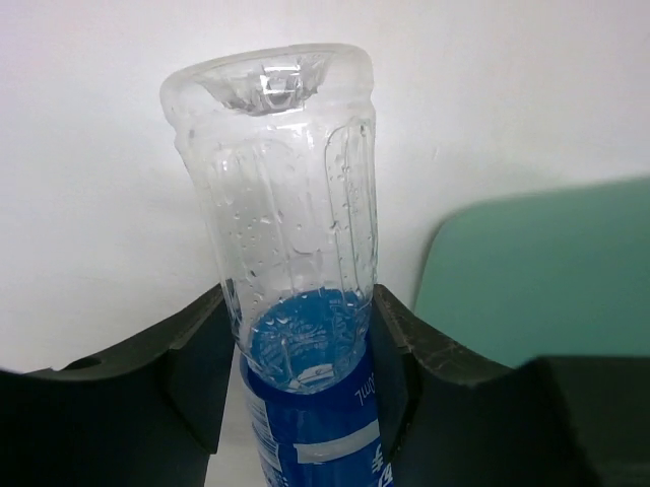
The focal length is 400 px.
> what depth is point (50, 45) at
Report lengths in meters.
Approx. 0.236 meters
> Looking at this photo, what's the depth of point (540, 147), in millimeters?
Approx. 304 millimeters
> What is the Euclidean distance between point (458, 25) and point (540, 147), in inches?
Approx. 4.3 inches
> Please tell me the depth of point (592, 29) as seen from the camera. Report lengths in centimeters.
Approx. 30.5 centimeters
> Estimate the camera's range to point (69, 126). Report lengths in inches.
Approx. 9.5 inches
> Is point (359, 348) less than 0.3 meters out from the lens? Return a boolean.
True
